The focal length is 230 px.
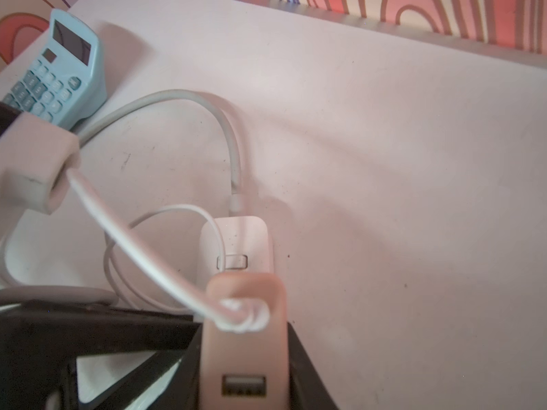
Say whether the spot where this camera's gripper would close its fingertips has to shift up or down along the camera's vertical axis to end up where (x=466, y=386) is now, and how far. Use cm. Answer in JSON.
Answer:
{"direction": "down", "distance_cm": 2.7}

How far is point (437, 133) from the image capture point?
16.6 centimetres

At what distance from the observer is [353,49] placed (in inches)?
8.11

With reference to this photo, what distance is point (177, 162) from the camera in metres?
0.182

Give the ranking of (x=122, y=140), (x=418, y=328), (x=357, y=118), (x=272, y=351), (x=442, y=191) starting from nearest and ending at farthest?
(x=272, y=351)
(x=418, y=328)
(x=442, y=191)
(x=357, y=118)
(x=122, y=140)

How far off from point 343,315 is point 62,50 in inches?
13.18

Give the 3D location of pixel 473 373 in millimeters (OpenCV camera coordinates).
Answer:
(92, 73, 118)

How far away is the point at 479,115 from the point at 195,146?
0.202 metres

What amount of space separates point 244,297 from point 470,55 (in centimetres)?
23.2

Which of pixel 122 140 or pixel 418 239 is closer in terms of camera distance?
pixel 418 239

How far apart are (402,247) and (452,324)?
3.9 cm

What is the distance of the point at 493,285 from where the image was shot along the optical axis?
130mm

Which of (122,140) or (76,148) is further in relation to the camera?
(122,140)

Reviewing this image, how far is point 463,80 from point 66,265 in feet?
1.055

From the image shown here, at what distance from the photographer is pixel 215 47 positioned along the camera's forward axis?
0.758 feet

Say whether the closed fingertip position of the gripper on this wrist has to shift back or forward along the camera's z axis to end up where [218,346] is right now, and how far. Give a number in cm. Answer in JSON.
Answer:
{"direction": "back", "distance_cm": 2.9}

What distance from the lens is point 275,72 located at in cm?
20.6

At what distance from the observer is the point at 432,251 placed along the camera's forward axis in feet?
0.456

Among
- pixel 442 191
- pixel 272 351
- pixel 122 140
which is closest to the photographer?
pixel 272 351

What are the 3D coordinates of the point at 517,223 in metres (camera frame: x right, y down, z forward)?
(0.130, 0.009, 0.140)

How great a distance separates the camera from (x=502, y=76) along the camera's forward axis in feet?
0.583

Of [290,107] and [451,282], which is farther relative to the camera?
[290,107]

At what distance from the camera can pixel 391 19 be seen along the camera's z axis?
230mm

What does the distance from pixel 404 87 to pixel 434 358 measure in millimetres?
165

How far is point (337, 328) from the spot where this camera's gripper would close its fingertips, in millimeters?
58

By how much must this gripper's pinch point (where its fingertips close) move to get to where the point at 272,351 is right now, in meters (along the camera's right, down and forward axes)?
(0.010, -0.011, -0.028)

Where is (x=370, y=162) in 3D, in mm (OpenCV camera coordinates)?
(64, -27, 163)
